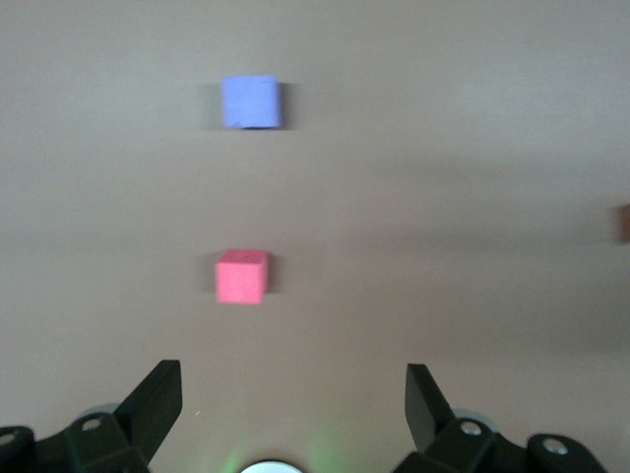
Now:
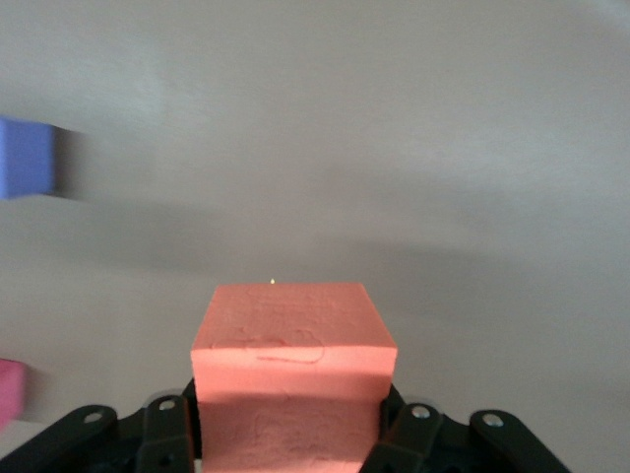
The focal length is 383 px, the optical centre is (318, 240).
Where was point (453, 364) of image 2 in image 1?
[564, 210]
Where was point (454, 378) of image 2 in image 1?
[566, 222]
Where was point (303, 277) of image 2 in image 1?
[450, 160]
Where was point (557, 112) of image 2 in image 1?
[629, 0]
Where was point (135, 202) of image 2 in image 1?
[333, 125]
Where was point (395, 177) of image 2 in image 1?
[508, 76]
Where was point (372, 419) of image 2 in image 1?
moved
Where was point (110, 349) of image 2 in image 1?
[322, 233]
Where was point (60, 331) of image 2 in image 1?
[289, 225]
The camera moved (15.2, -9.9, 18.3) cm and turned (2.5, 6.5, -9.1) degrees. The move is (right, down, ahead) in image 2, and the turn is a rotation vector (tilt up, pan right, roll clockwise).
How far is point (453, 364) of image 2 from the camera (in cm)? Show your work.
In image 1: (564, 210)
Lens distortion: small
With the camera's turn undone = (564, 210) rotated by (-2.5, -6.5, 9.1) degrees = (507, 262)
Shift in y = 262 - 364 = -102 px
Pixels from centre = 262 - 240 = 22 px
Depth = (focal length × move down - pixels from centre × move ahead) / shift = (383 × (-9.9) - 22 × 18.3) / (-102) = (-3791.7 - 402.6) / (-102) = -4194.3 / (-102) = 41.1 cm
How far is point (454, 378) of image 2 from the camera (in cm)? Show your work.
In image 1: (566, 222)
Lens distortion: small
With the camera's turn undone = (566, 222) rotated by (-2.5, -6.5, 9.1) degrees = (507, 273)
Shift in y = 273 - 378 = -105 px
Pixels from centre = 273 - 240 = 33 px
Depth = (focal length × move down - pixels from centre × move ahead) / shift = (383 × (-9.9) - 33 × 18.3) / (-105) = (-3791.7 - 603.9) / (-105) = -4395.6 / (-105) = 41.9 cm
